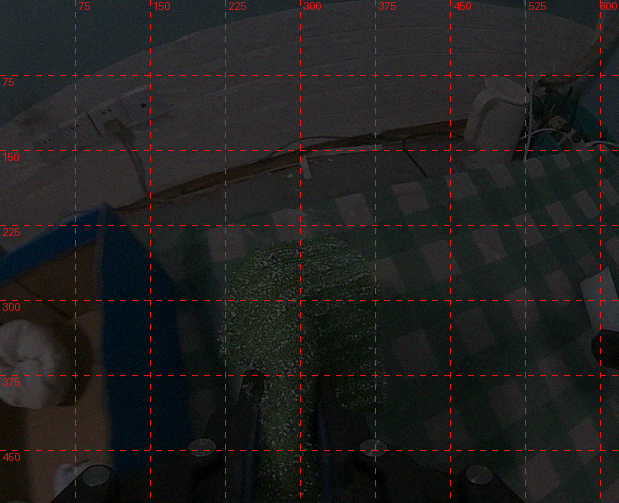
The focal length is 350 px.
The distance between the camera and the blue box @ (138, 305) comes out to 8.0 in.
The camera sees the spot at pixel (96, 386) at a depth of 9.7 in.
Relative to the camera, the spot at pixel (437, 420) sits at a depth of 8.8 in.
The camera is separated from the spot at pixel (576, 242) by 11.9 in.
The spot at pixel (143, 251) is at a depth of 9.6 in.
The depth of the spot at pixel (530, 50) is 28.7 in.
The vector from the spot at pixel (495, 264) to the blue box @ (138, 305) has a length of 11.8 in.
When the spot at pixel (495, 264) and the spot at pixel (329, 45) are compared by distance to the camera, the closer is the spot at pixel (495, 264).
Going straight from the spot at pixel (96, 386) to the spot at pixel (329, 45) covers 29.4 in.
